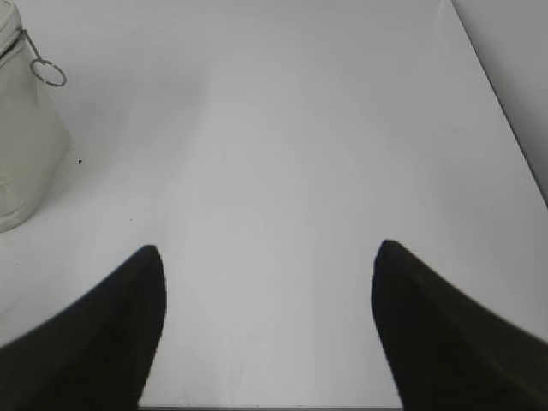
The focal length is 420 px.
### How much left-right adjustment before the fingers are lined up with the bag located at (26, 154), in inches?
left: 8

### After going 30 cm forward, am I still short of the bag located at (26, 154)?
No.

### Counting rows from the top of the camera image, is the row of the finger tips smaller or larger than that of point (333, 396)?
Smaller.

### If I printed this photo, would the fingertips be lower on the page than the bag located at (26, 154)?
Yes.

